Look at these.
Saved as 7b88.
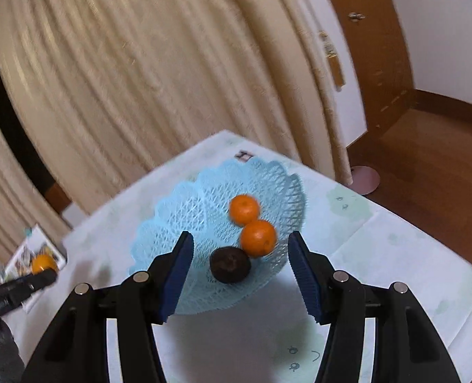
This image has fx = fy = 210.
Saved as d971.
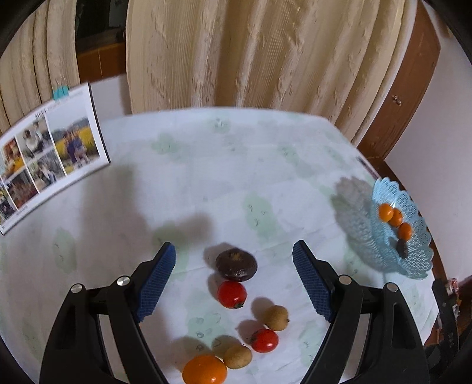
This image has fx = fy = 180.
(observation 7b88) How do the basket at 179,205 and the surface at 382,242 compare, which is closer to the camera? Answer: The surface at 382,242.
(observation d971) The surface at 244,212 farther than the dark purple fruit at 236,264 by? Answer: 7.3 cm farther.
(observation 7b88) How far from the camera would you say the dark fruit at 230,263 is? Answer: About 20.7 cm.
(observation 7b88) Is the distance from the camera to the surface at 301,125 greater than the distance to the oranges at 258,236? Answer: Yes.
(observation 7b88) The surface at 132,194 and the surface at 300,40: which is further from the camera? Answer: It's the surface at 300,40.
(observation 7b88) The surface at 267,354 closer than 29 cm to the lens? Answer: Yes.
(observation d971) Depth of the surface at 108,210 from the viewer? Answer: 20.7 cm or so.
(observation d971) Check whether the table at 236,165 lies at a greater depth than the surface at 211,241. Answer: Yes.
